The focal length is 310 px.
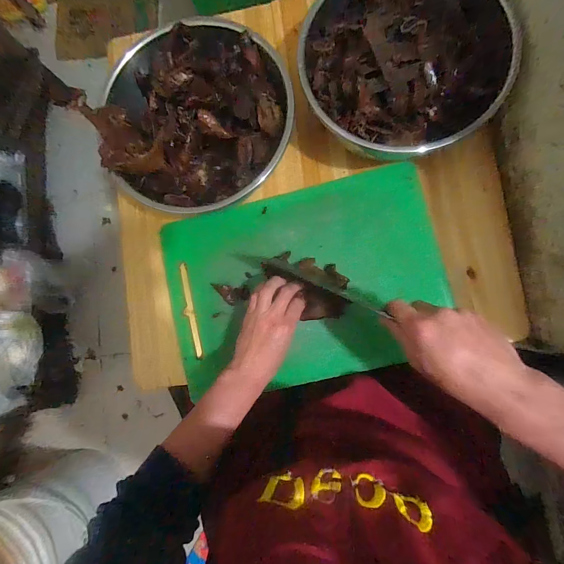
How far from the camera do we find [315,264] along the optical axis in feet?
1.698

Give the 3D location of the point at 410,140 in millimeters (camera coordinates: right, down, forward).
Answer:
(190, -209, 457)

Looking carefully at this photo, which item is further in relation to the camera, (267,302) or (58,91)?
(58,91)

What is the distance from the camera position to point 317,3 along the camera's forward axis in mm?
454

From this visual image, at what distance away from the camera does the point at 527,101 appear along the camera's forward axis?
43.9 centimetres

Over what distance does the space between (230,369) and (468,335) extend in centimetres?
29.3

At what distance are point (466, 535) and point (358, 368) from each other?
230 millimetres

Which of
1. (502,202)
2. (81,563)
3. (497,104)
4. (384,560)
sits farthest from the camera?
(502,202)

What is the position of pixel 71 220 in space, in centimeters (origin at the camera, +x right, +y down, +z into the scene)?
(-81.3, -23.9, 120.0)

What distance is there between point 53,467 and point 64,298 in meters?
0.627

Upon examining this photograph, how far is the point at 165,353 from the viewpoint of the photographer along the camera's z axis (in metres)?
0.570

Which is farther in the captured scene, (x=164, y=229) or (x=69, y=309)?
(x=69, y=309)

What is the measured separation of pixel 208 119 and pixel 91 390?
1.187m

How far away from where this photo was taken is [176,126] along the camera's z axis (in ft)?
1.614

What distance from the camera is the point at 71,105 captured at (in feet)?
3.932

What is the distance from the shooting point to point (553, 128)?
0.406 m

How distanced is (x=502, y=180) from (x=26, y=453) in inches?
63.85

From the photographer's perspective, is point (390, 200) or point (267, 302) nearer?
point (267, 302)

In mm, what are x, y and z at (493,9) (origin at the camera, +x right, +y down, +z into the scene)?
(294, -379, 432)

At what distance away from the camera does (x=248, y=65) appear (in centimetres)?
48.1

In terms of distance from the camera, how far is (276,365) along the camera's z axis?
441 mm

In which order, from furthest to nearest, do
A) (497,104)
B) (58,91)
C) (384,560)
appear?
(58,91)
(497,104)
(384,560)

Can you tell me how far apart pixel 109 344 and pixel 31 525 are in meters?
0.572
